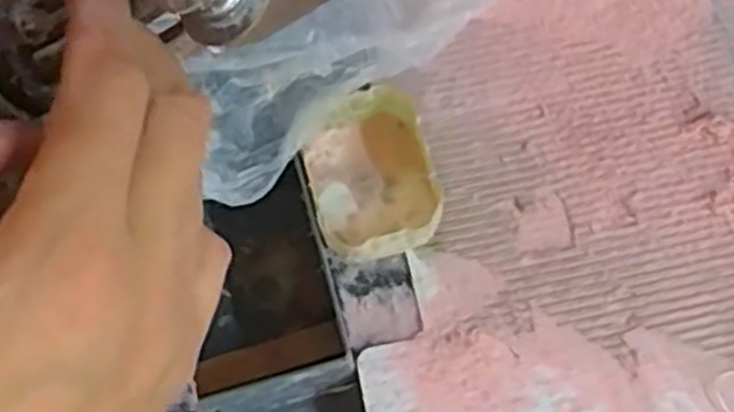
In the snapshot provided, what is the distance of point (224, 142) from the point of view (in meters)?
0.474

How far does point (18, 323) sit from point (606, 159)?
1.448ft

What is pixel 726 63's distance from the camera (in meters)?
0.545

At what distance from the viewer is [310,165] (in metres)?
0.523

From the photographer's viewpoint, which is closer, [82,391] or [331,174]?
[82,391]

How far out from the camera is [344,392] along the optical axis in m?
0.536

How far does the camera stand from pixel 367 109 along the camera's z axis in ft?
1.675

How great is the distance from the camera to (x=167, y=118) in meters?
0.199

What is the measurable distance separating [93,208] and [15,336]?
0.097ft

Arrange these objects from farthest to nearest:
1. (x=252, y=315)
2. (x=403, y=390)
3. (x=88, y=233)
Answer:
(x=252, y=315) → (x=403, y=390) → (x=88, y=233)

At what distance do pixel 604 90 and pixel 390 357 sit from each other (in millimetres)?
231

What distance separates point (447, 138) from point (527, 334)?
0.454 feet

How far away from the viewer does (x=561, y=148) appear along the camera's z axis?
1.776ft

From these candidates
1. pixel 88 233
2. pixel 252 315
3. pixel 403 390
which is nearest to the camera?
pixel 88 233

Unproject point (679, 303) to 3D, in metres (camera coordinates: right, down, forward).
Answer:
(0.194, 0.060, 0.506)

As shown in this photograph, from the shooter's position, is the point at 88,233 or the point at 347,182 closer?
the point at 88,233

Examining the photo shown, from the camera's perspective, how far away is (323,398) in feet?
1.754

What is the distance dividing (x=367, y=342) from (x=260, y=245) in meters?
0.116

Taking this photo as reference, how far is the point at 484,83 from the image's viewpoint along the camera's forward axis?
0.554m

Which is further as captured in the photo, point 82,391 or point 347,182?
point 347,182

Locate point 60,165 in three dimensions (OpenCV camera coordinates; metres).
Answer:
(-0.065, -0.009, 0.172)

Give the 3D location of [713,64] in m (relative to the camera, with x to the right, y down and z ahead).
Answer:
(0.234, -0.095, 0.545)

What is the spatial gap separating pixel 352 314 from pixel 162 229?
1.072 ft
